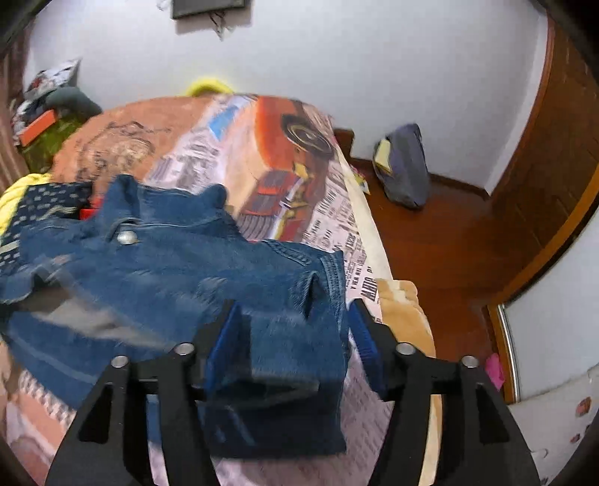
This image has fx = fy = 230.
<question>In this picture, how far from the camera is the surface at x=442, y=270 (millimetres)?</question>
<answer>958</answer>
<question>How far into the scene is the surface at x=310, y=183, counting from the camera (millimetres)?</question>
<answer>423</answer>
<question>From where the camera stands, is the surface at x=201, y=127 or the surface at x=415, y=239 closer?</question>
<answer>surface at x=201, y=127</answer>
